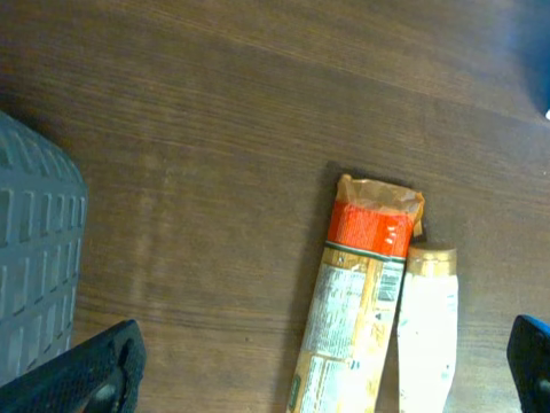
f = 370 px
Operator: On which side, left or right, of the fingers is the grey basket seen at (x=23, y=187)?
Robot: Left.
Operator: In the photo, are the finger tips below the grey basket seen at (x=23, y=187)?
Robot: Yes.
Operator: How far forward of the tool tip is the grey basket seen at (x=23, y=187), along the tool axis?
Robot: Around 10.2 cm.
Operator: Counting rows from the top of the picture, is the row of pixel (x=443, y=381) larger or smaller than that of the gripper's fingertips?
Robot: Larger.
